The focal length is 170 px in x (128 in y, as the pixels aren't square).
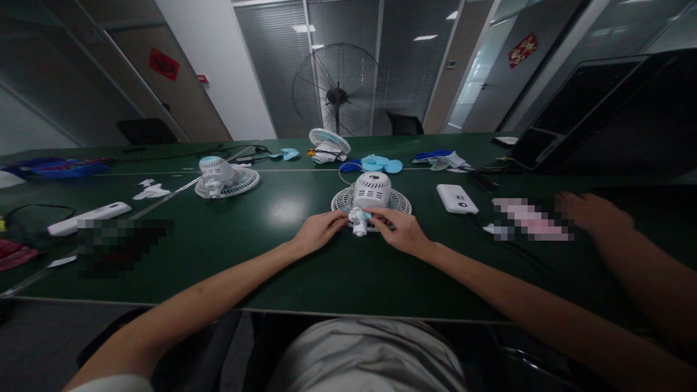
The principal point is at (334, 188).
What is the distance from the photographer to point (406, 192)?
570 millimetres

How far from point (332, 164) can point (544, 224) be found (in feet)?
2.389

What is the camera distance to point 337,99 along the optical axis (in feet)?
4.748

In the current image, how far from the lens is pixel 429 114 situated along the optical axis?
2.785 m

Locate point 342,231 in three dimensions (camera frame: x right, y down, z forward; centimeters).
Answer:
(2.0, 14.3, 42.8)

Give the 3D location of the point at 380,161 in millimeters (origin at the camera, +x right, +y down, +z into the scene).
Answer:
(198, -159, 730)

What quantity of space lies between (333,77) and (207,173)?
135.5 centimetres

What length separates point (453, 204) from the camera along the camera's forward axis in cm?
47.0

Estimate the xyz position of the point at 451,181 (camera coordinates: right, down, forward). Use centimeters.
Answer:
(43.4, -3.8, 62.9)

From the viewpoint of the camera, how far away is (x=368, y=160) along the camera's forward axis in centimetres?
74.2

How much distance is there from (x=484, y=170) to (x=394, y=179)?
1.241ft

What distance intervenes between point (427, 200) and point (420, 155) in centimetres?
38.3

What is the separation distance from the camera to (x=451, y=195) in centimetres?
50.4

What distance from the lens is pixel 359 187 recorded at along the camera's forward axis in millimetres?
394

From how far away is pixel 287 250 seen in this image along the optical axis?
0.317m

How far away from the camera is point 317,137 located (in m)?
0.780
